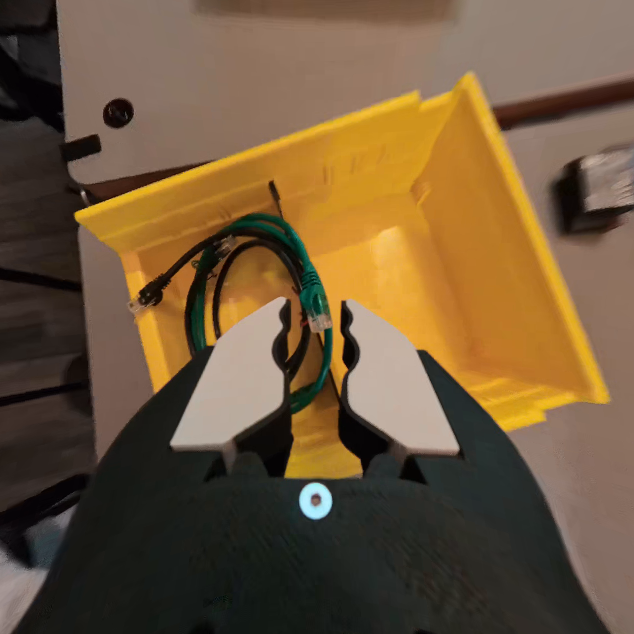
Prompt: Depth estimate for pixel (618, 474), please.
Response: Around 23.3 cm.

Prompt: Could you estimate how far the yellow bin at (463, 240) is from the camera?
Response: Its depth is about 22.0 cm.

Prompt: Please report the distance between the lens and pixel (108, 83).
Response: That's 29.6 cm.

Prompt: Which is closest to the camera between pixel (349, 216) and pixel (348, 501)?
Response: It's pixel (348, 501).

